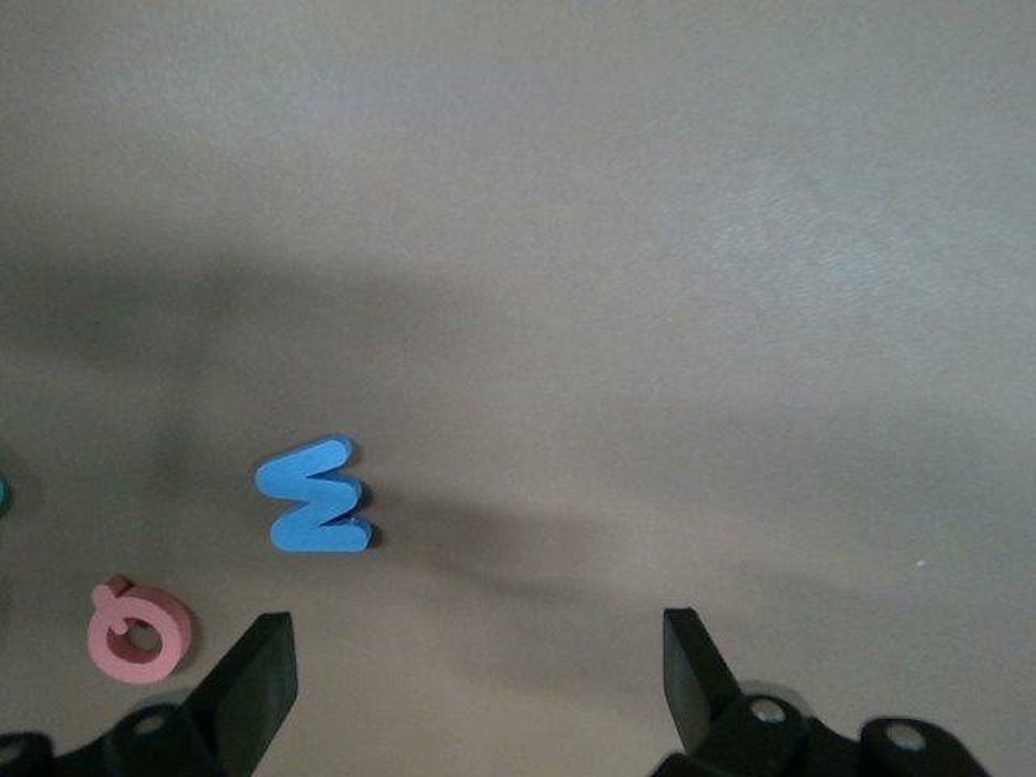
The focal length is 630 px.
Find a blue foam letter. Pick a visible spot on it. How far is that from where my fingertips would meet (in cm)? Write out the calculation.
Where the fingertips would meet: pixel (480, 619), depth ≈ 16.4 cm
Blue foam letter: pixel (300, 476), depth ≈ 20.2 cm
Forward = object depth − fingertip depth = 20.2 − 16.4 = 3.8 cm
Right of the fingertips ≈ -6.1 cm
Down from the fingertips ≈ -3.2 cm
Total distance = √(forward² + right² + down²) = √(3.8² + (-6.1)² + (-3.2)²) = 7.9 cm
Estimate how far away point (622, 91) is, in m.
0.189
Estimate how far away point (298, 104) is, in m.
0.189
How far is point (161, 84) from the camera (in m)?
0.187
